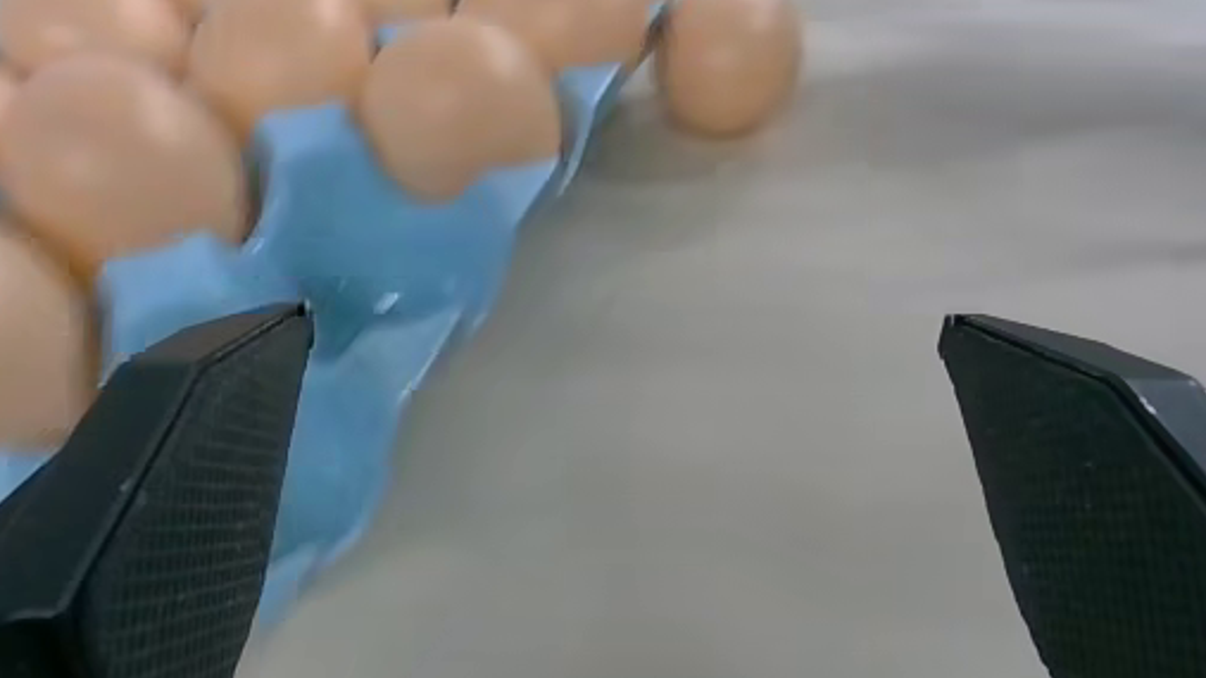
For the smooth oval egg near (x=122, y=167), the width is 0.039 m.
